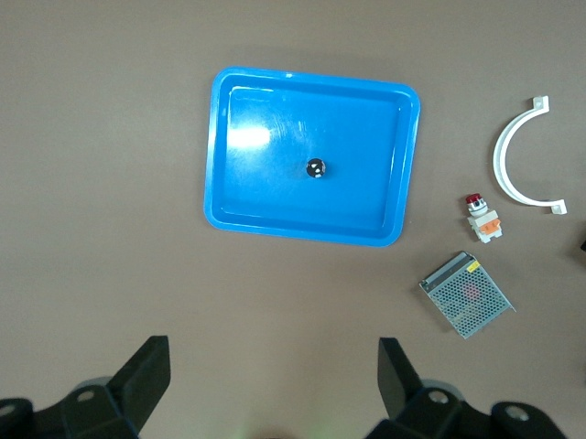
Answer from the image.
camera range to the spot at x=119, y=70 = 58.5 cm
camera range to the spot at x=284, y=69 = 58.1 cm
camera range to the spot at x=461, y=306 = 60.1 cm
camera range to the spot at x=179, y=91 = 58.9 cm
